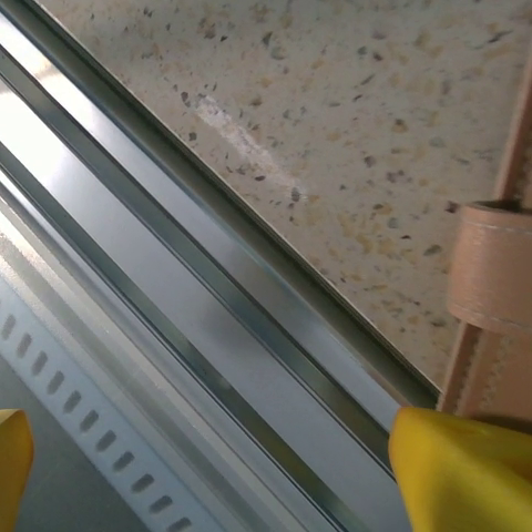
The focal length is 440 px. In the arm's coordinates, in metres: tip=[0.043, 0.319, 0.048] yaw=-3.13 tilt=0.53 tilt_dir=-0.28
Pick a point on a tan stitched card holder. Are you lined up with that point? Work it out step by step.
Tan stitched card holder: at (501, 277)
Spot straight below the gripper: (273, 356)
Error right in the image ≈ 0.048 m
Error up in the image ≈ 0.035 m
Image right, in the arm's axes = (cos(yaw), sin(yaw)) = (cos(-3.13), sin(-3.13)) = (-1.000, -0.012)
Image up, in the arm's axes = (-sin(yaw), cos(yaw)) = (0.012, -1.000)
Move = error right × image right + error up × image up = 0.048 × (-1.000, -0.012) + 0.035 × (0.012, -1.000) = (-0.048, -0.036) m
Target = tip + move = (0.043, 0.319) + (-0.048, -0.036) = (-0.005, 0.283) m
Length of the move = √((-0.048)² + (-0.036)²) = 0.060 m
Lined up (within 0.02 m)? 0.060 ≥ 0.02, so no
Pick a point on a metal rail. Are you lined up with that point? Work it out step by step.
Metal rail: at (124, 277)
Spot straight below the gripper: (273, 356)
Error right in the image ≈ -0.055 m
Error up in the image ≈ 0.015 m
Image right, in the arm's axes = (cos(yaw), sin(yaw)) = (cos(-3.13), sin(-3.13)) = (-1.000, -0.012)
Image up, in the arm's axes = (-sin(yaw), cos(yaw)) = (0.012, -1.000)
Move = error right × image right + error up × image up = -0.055 × (-1.000, -0.012) + 0.015 × (0.012, -1.000) = (0.055, -0.014) m
Target = tip + move = (0.043, 0.319) + (0.055, -0.014) = (0.098, 0.305) m
Length of the move = √(0.055² + (-0.014)²) = 0.057 m
Lined up (within 0.02 m)? 0.057 ≥ 0.02, so no
